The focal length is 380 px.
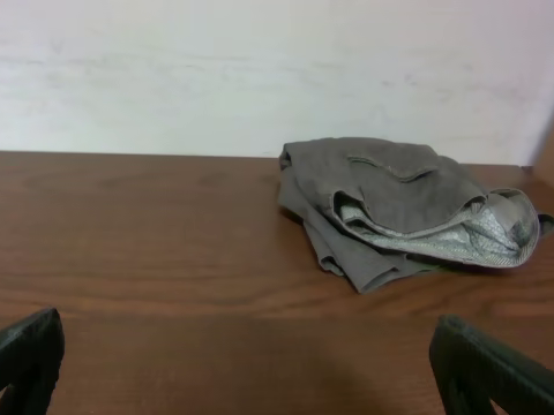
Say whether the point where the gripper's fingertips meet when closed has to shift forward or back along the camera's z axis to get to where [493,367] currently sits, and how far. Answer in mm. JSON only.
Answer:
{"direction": "back", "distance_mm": 19}

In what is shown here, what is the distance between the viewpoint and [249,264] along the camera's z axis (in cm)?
38.4

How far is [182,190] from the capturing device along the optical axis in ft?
1.648

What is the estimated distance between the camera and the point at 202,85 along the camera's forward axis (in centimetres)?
54.3

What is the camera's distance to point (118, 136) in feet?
1.869

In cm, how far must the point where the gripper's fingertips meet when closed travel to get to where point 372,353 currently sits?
24.1

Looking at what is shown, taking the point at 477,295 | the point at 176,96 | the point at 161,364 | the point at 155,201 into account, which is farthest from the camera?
the point at 176,96

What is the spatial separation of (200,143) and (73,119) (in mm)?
196

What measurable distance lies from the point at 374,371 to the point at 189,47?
18.06 inches

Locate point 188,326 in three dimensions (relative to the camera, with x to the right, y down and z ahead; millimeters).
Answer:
(-74, 99, 306)

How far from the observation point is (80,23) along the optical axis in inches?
18.98

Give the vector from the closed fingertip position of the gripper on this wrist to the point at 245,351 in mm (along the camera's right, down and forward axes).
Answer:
(-17, 78, 198)

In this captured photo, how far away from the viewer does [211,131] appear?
1.907 ft

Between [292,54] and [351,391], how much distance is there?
439 millimetres

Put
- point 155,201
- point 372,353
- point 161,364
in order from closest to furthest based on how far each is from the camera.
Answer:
point 161,364 → point 372,353 → point 155,201

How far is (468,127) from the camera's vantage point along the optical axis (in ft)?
2.051

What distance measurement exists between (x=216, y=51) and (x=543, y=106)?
0.518 meters

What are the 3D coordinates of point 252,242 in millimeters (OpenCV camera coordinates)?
(-29, 39, 416)

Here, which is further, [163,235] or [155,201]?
[155,201]

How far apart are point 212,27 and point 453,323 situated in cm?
51.3

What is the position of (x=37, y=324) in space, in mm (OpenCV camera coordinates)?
(-55, 27, 81)

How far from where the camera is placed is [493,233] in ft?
1.330

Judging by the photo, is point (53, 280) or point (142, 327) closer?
point (142, 327)

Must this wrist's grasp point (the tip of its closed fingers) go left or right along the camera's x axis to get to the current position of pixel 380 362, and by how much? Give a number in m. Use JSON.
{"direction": "right", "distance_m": 0.088}

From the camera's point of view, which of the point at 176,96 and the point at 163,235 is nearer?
the point at 163,235

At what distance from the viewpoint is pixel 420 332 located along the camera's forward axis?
329 mm

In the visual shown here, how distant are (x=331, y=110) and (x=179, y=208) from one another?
0.283 meters
